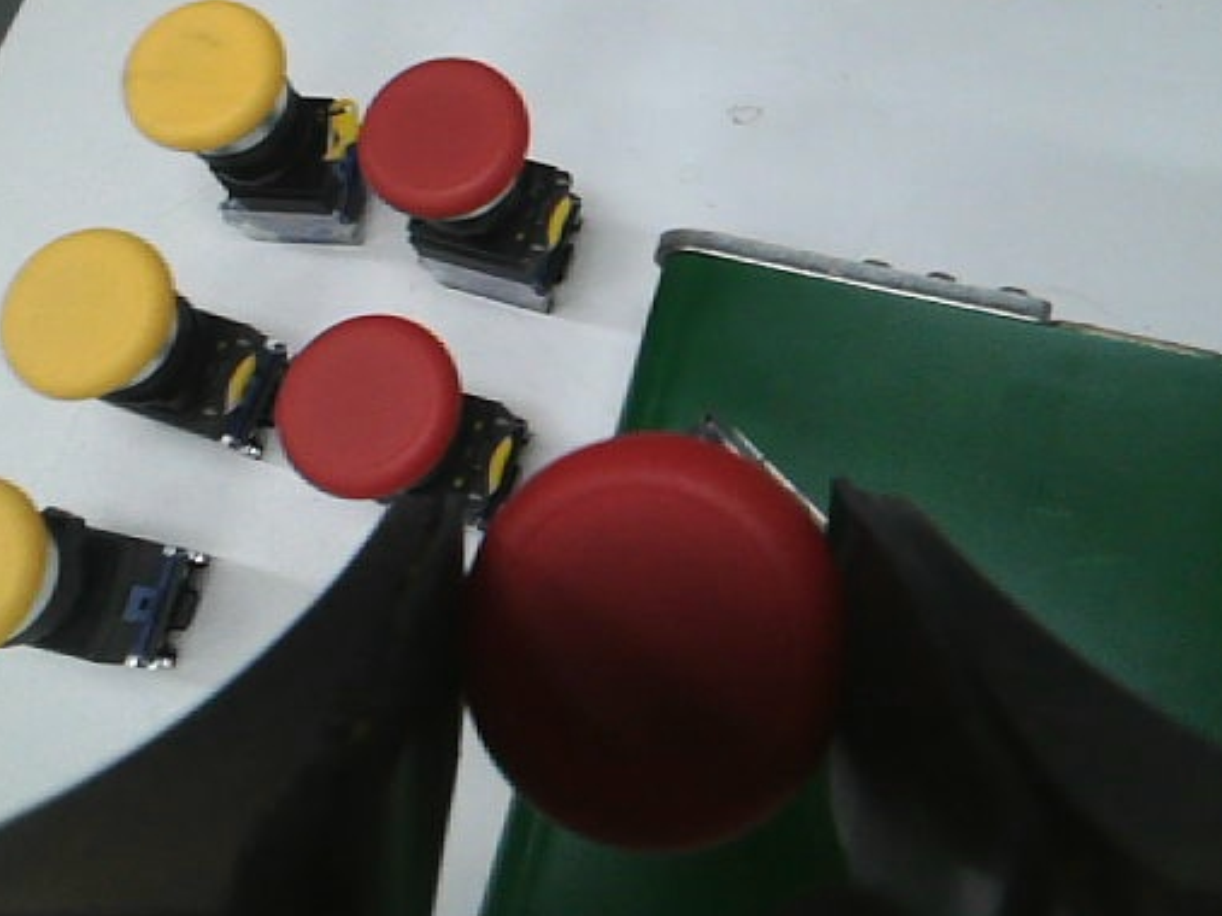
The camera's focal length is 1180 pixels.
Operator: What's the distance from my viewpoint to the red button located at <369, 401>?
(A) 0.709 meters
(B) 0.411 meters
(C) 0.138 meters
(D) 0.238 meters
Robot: D
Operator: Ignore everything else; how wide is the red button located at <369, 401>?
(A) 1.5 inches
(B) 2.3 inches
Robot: A
